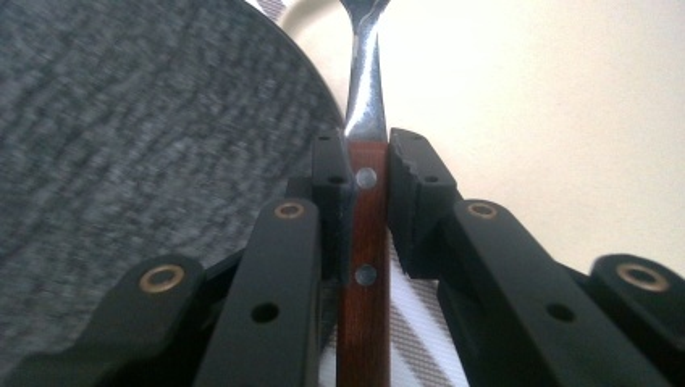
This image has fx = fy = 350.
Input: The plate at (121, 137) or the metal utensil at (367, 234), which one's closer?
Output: the metal utensil
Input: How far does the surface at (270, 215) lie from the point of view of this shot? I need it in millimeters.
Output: about 79 millimeters
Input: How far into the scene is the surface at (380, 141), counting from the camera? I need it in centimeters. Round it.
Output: about 11 centimeters
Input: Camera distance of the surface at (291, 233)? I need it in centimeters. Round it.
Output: about 7 centimeters
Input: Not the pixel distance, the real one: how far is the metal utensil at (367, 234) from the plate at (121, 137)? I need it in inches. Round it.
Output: about 4 inches
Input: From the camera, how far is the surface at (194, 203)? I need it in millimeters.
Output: about 143 millimeters
